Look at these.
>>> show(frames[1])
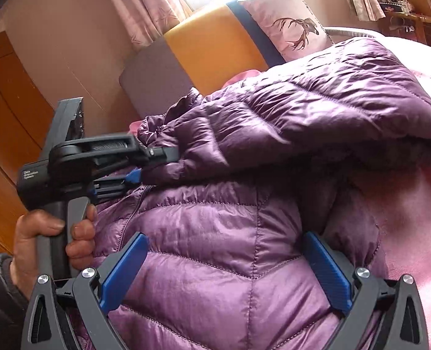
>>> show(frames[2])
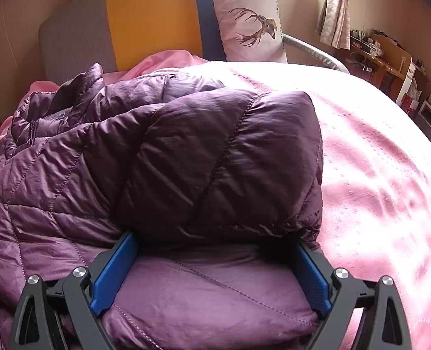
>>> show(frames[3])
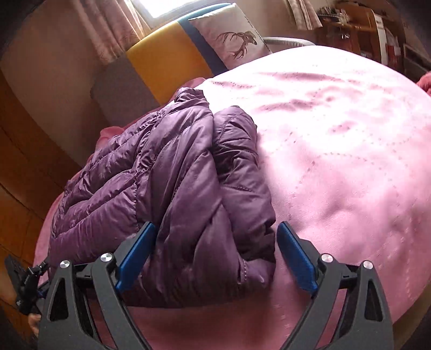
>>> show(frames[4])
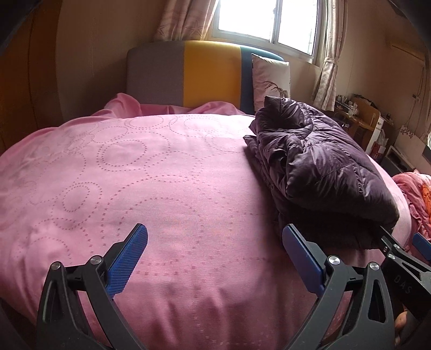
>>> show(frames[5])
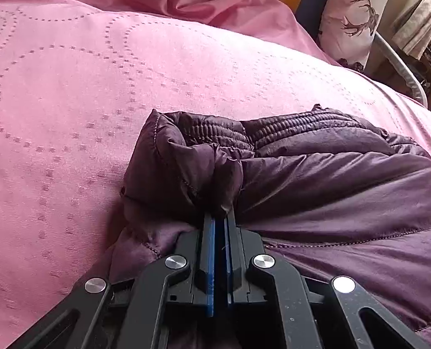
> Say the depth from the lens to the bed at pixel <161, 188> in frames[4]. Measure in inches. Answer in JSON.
{"estimate_in": 8.7}
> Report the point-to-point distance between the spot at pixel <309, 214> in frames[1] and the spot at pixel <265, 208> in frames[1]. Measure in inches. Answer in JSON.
{"estimate_in": 1.2}
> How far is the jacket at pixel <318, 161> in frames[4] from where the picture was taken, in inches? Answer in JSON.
{"estimate_in": 4.9}
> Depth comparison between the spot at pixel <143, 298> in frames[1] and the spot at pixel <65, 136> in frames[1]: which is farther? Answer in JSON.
{"estimate": "spot at pixel <65, 136> in frames[1]"}
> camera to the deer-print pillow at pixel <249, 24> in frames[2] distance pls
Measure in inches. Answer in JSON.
{"estimate_in": 22.7}
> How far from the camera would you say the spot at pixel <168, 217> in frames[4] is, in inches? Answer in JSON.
{"estimate_in": 7.4}
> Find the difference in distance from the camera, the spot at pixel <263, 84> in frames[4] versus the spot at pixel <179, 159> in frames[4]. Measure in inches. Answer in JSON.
{"estimate_in": 24.6}
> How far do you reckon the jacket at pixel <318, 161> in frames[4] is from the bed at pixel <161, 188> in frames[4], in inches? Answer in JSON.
{"estimate_in": 7.6}
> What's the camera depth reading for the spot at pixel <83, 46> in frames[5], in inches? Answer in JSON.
{"estimate_in": 6.5}
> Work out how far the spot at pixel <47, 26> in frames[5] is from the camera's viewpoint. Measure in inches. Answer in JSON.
{"estimate_in": 6.4}
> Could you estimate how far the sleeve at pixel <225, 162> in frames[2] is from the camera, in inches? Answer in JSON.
{"estimate_in": 3.6}
